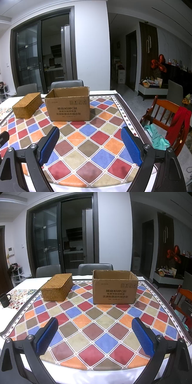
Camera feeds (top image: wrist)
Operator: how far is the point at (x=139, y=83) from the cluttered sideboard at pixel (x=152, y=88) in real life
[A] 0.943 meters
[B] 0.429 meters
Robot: B
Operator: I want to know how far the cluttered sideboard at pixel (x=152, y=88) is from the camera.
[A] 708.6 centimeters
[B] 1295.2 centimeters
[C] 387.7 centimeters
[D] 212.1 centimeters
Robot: D
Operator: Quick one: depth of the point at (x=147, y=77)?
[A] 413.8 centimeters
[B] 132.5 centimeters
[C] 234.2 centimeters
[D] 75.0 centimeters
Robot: C
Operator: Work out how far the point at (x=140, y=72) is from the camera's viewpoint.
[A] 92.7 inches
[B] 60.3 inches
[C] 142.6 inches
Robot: A
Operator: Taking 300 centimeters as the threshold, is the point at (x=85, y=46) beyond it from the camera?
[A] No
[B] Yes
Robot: A
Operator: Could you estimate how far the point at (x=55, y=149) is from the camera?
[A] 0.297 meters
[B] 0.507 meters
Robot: A
